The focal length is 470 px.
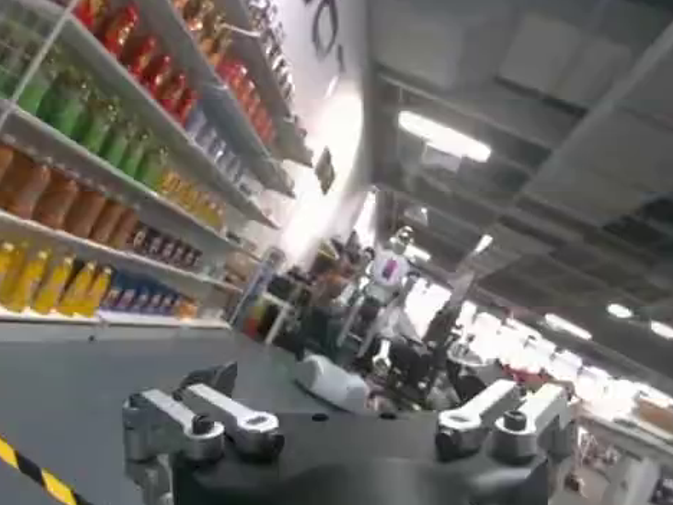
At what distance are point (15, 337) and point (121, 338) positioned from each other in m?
0.953

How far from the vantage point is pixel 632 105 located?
3.729m

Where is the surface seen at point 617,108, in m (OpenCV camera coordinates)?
(2.267, -1.160, 3.840)

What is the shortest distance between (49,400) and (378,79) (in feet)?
17.426

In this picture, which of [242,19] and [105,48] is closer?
[105,48]

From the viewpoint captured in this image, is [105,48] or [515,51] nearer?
[105,48]

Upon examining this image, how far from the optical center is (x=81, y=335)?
2394 mm

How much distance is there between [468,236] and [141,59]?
6.224m

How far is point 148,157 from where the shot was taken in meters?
2.280

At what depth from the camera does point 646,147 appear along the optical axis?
4.095 m

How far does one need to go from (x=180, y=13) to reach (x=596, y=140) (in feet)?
12.793

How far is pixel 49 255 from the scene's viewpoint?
2.032 metres

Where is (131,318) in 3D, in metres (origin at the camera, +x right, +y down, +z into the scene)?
(-1.328, 0.427, 2.977)

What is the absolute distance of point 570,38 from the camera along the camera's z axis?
12.708 feet

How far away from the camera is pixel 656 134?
12.745 feet

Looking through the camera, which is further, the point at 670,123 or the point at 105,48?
the point at 670,123

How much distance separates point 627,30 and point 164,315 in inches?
161.30

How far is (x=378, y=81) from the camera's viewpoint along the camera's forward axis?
592.9 cm

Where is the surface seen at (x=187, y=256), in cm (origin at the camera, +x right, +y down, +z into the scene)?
(-118.7, 3.5, 369.0)

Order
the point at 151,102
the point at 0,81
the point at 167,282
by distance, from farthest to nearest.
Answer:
the point at 167,282 > the point at 151,102 > the point at 0,81

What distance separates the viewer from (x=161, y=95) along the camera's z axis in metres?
2.225

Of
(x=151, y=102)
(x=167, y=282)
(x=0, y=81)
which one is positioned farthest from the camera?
(x=167, y=282)

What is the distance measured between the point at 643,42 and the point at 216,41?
3190mm
